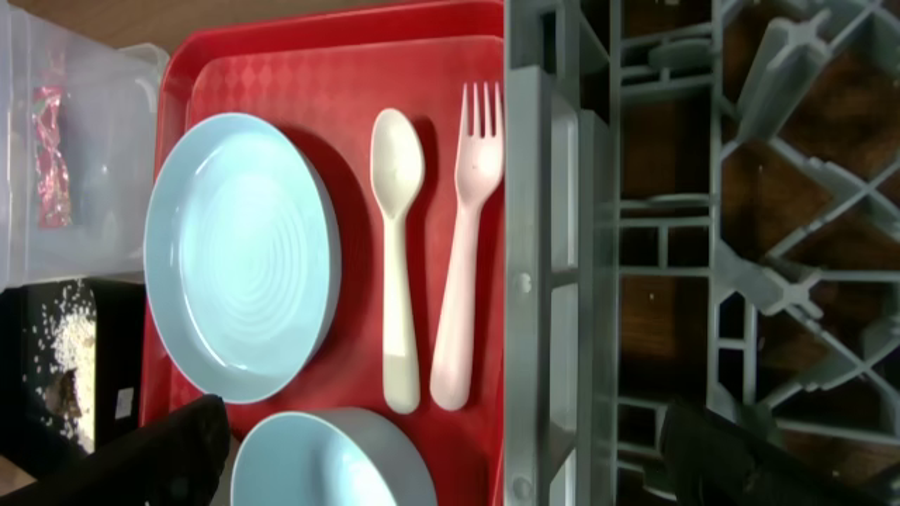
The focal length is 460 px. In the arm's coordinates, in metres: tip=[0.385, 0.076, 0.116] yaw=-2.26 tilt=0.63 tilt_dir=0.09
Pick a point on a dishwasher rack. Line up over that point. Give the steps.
Dishwasher rack: at (567, 450)
Where the gripper would land: (490, 387)
Gap right in the image: about 0.014 m
Gap up in the image: about -0.022 m
Image right, in the arm's axes = (cos(yaw), sin(yaw)) = (cos(-2.26), sin(-2.26)) = (-0.636, -0.772)
Image up, in the arm's axes = (-sin(yaw), cos(yaw)) = (0.772, -0.636)
Move = gap right * image right + gap up * image up = 0.014 * (-0.636, -0.772) + (-0.022) * (0.772, -0.636) = (-0.026, 0.003) m
Goal = tip + move = (0.385, 0.076) + (-0.026, 0.003) = (0.359, 0.079) m
Length of the move = sqrt((-0.026)^2 + 0.003^2) = 0.026 m
Lined up already (within 0.02 m)? 0.026 >= 0.02, so no
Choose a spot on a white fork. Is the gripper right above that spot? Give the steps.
White fork: at (480, 155)
Where the gripper would land: (490, 387)
Gap right in the image: about -0.042 m
Gap up in the image: about 0.081 m
Image right, in the arm's axes = (cos(yaw), sin(yaw)) = (cos(-2.26), sin(-2.26)) = (-0.636, -0.772)
Image up, in the arm's axes = (-sin(yaw), cos(yaw)) = (0.772, -0.636)
Move = gap right * image right + gap up * image up = -0.042 * (-0.636, -0.772) + 0.081 * (0.772, -0.636) = (0.089, -0.019) m
Goal = tip + move = (0.385, 0.076) + (0.089, -0.019) = (0.474, 0.057) m
Length of the move = sqrt(0.089^2 + (-0.019)^2) = 0.091 m
Lined up (within 0.02 m)? 0.091 >= 0.02, so no
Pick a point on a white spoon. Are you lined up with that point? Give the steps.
White spoon: at (398, 160)
Where the gripper would land: (490, 387)
Gap right in the image: about -0.087 m
Gap up in the image: about 0.082 m
Image right, in the arm's axes = (cos(yaw), sin(yaw)) = (cos(-2.26), sin(-2.26)) = (-0.636, -0.772)
Image up, in the arm's axes = (-sin(yaw), cos(yaw)) = (0.772, -0.636)
Move = gap right * image right + gap up * image up = -0.087 * (-0.636, -0.772) + 0.082 * (0.772, -0.636) = (0.119, 0.015) m
Goal = tip + move = (0.385, 0.076) + (0.119, 0.015) = (0.504, 0.091) m
Length of the move = sqrt(0.119^2 + 0.015^2) = 0.120 m
Lined up (within 0.02 m)? 0.120 >= 0.02, so no
